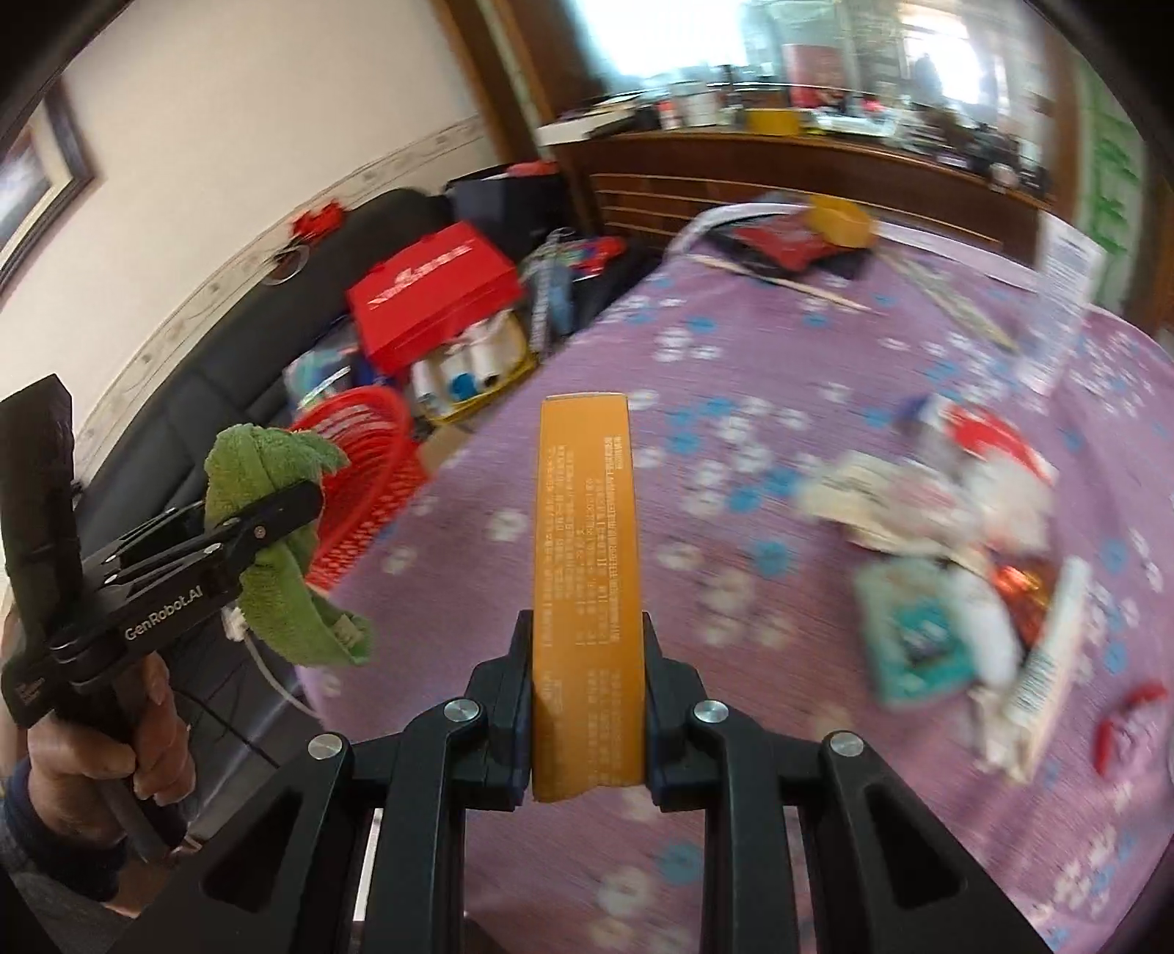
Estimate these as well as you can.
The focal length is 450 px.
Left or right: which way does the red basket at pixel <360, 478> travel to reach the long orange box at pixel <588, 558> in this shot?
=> right
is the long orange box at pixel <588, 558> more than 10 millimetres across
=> Yes
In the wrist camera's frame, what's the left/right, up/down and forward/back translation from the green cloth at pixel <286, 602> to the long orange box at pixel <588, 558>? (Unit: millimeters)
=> right by 126, up by 28, back by 58
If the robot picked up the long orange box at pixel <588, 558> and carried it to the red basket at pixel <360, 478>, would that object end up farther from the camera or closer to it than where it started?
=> farther
